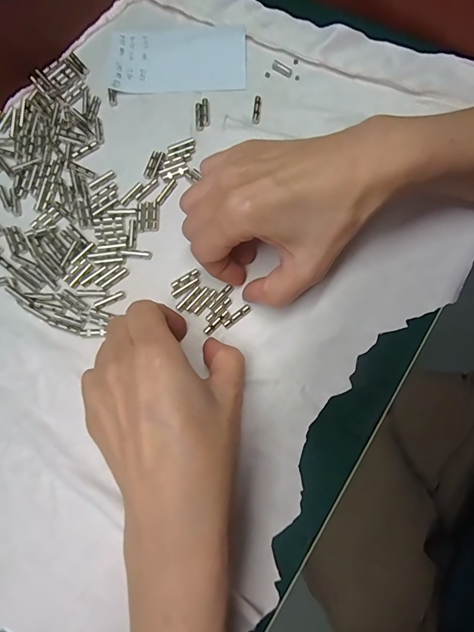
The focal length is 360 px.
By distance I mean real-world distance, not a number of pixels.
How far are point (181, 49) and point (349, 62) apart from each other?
12.9 cm

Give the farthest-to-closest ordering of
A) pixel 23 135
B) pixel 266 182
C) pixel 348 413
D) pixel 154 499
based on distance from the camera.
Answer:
pixel 23 135 → pixel 348 413 → pixel 266 182 → pixel 154 499

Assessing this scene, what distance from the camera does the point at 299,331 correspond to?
227mm

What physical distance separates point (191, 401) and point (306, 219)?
105mm

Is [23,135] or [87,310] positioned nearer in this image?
[87,310]

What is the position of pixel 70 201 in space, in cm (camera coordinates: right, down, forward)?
(-11.6, -8.0, 24.8)

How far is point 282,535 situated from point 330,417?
71 millimetres

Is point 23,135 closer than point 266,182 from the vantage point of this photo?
No

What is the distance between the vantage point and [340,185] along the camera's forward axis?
173 mm

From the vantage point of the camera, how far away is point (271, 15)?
27.9cm

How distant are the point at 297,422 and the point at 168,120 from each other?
23.1 cm

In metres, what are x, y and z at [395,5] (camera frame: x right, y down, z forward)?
(0.118, -0.233, 0.266)

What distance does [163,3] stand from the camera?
11.04 inches

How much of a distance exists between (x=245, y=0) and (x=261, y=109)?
0.318ft

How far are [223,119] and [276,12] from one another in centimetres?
10.3

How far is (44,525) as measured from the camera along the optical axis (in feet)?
0.680

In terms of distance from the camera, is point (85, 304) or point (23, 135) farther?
point (23, 135)

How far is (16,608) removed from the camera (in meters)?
0.198

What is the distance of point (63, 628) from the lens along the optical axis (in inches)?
7.68

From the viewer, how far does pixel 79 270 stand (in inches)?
9.34

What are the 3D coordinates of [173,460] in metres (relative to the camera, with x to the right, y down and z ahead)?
(-0.026, 0.060, 0.148)

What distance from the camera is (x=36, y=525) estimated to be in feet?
0.681

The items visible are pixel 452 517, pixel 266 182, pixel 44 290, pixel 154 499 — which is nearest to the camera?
pixel 154 499
